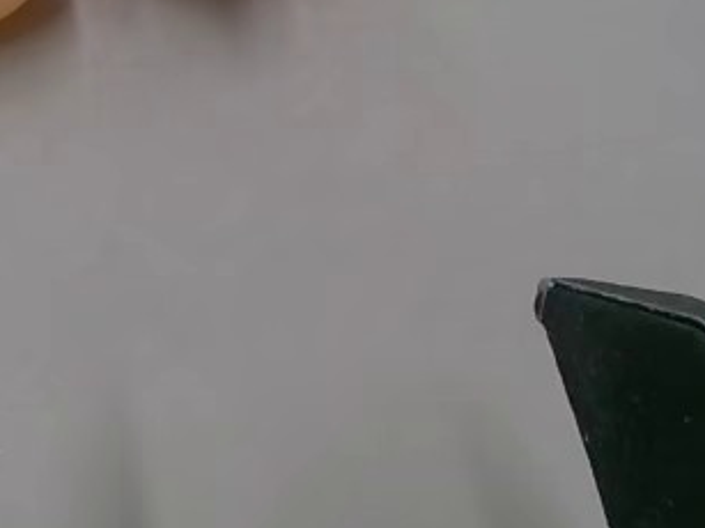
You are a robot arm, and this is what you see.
Would you say the spot at (359, 228) or the spot at (676, 334) is farther from the camera?
The spot at (359, 228) sits farther back.
Is the camera more than 10 inches away from the spot at (60, 161)? (Y/N)
N
Range to the spot at (265, 352)?
The depth is 7.2 inches.
